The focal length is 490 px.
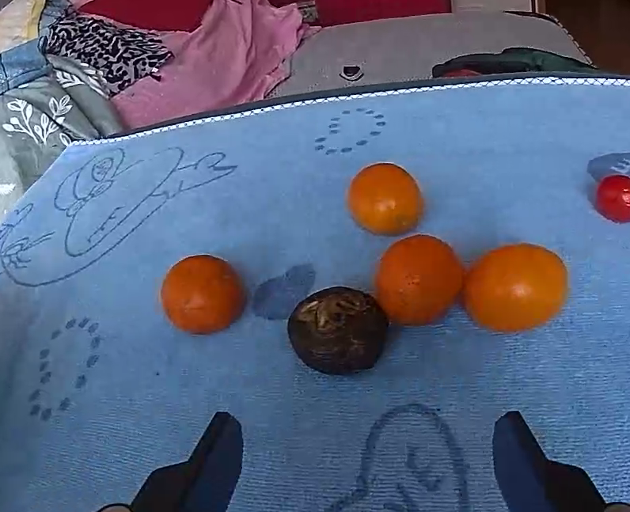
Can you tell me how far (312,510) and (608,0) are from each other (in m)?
4.79

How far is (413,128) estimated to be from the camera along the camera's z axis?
1.111 ft

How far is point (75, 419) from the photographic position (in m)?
0.21

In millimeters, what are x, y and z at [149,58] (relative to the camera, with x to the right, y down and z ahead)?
(-434, -514, 1139)

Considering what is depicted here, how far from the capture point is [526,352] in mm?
180

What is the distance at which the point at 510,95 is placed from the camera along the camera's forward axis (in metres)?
0.36

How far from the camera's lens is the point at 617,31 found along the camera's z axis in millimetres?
2672

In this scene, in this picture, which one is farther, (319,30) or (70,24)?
(319,30)

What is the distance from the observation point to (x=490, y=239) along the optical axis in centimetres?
23.2

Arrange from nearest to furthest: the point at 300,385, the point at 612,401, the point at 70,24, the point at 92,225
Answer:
the point at 612,401
the point at 300,385
the point at 92,225
the point at 70,24

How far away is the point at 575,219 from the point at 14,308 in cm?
35.2

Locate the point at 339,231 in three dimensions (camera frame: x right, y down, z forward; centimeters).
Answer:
(1.3, -1.3, 26.3)

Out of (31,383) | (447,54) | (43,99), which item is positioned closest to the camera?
(31,383)

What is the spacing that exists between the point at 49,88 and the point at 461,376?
40.95 inches

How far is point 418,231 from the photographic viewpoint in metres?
0.25

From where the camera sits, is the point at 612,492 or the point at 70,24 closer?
the point at 612,492

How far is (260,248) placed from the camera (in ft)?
0.88

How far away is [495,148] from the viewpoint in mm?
296

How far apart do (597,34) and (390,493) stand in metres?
3.48

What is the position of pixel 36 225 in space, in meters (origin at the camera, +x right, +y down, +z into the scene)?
(-0.240, -0.031, 0.369)

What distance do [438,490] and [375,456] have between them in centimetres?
2.7

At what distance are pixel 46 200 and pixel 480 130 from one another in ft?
1.22

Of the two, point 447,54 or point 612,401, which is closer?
point 612,401
